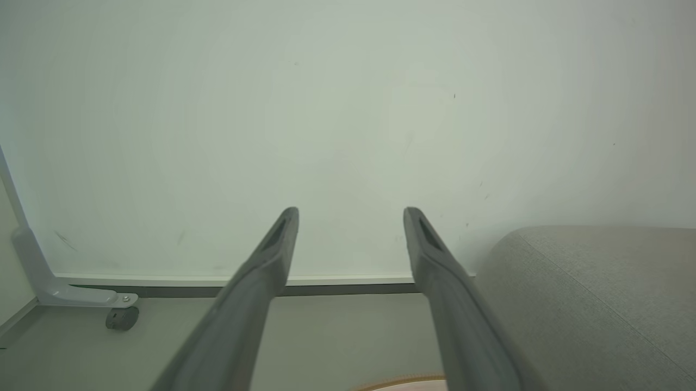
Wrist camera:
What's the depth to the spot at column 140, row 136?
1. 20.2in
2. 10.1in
1
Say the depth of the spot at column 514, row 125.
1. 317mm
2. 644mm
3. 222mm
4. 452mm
2
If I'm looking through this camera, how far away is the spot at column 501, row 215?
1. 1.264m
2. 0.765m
2
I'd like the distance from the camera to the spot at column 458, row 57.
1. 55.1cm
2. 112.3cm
1
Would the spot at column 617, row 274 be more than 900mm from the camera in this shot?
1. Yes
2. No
2
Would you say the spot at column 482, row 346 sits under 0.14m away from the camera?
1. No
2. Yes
2
